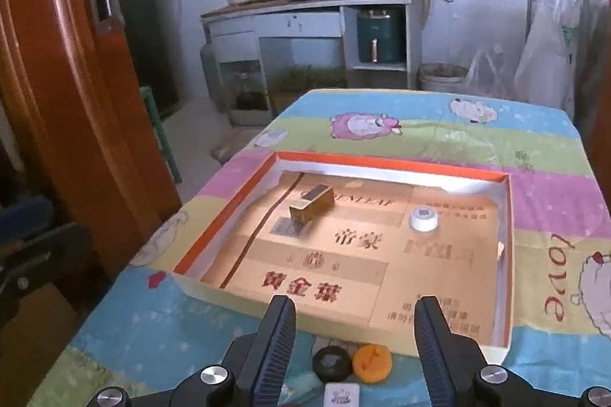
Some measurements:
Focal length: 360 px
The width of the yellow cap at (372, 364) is 1.2 inches.
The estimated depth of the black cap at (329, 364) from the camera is 10.0 inches.
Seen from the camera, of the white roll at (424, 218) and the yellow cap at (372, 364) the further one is the white roll.
